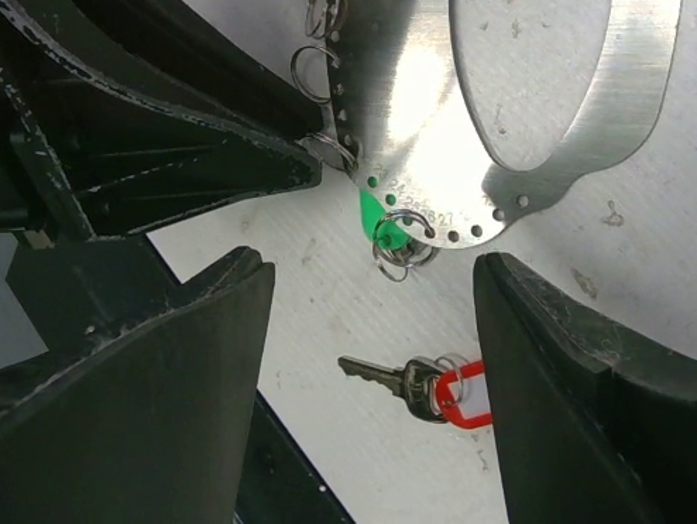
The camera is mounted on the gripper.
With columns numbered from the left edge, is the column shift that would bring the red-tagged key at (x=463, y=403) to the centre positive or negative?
Negative
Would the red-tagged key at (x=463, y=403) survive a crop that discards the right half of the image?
No
